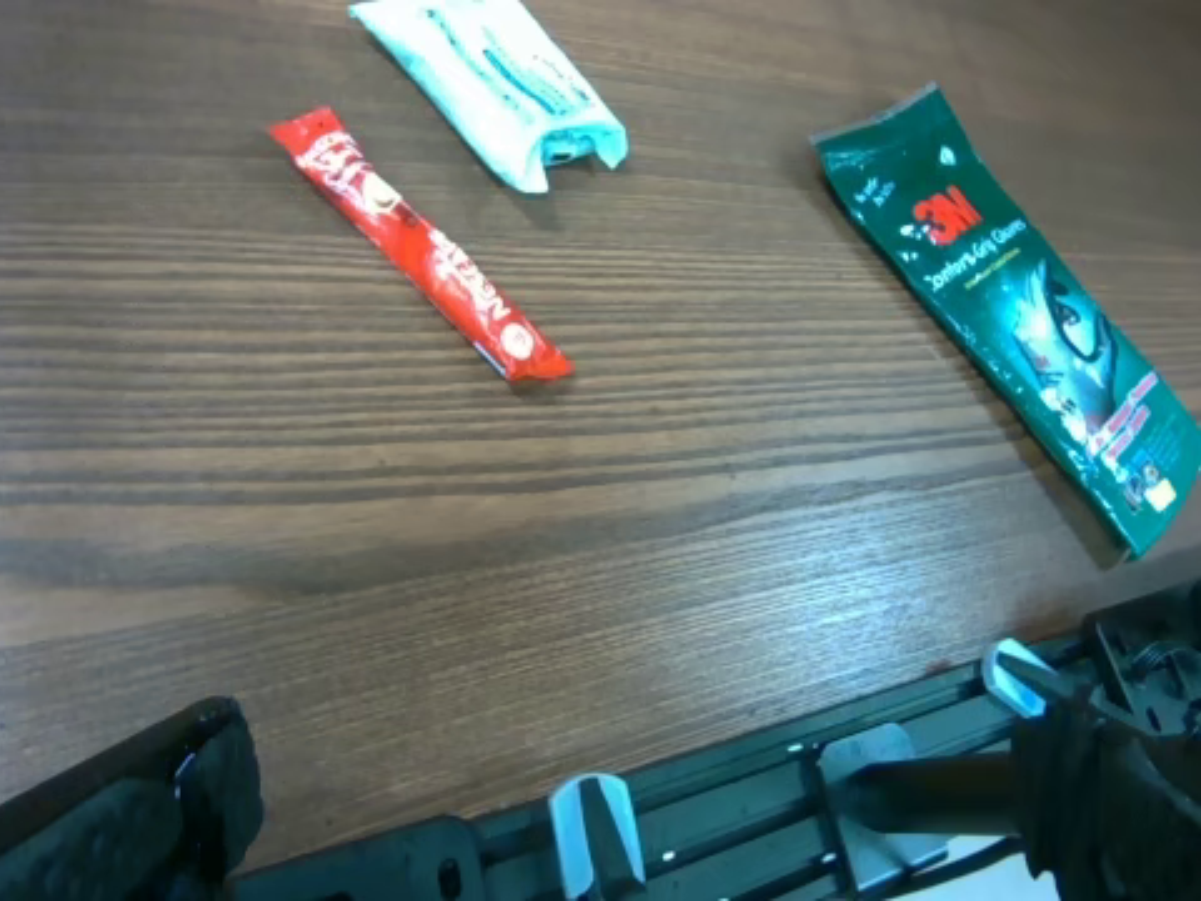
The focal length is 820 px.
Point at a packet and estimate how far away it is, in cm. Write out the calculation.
Location: (932, 208)
Endpoints: (870, 120), (1174, 515)
Size in the image = sqrt((1174 - 870)**2 + (515 - 120)**2) = 498 px
Real size ~ 28.9 cm
Distance = focal length * real size / size in the image = 820 * 28.9 / 498 = 47.6 cm
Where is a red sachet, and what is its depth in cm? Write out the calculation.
Location: (491, 324)
Endpoints: (295, 119), (542, 379)
Size in the image = sqrt((542 - 295)**2 + (379 - 119)**2) = 359 px
Real size ~ 14.8 cm
Distance = focal length * real size / size in the image = 820 * 14.8 / 359 = 33.8 cm
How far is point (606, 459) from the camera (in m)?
0.343
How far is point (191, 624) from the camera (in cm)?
26.1
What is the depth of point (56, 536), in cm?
25.5
